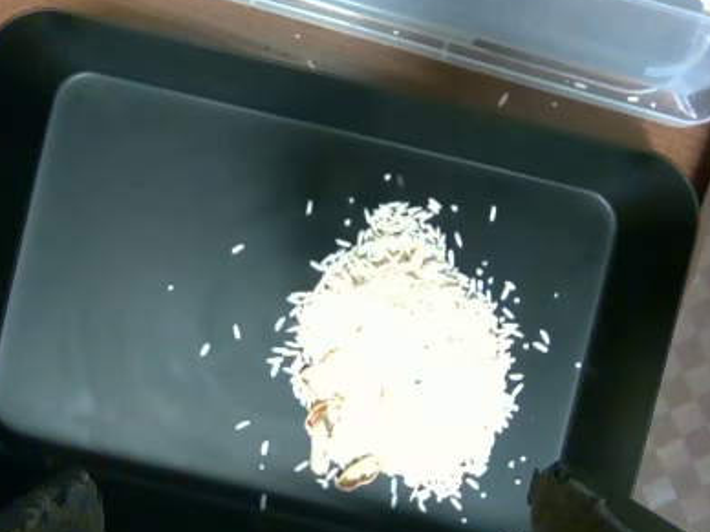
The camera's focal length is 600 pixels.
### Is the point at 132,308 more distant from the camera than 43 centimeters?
No.

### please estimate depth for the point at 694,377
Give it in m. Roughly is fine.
About 0.27 meters.

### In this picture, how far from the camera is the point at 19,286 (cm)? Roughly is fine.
About 24 centimeters.

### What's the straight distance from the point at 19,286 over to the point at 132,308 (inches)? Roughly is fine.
About 2 inches.

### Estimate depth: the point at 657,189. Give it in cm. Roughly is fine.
About 24 centimeters.

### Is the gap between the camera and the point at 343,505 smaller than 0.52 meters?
Yes.

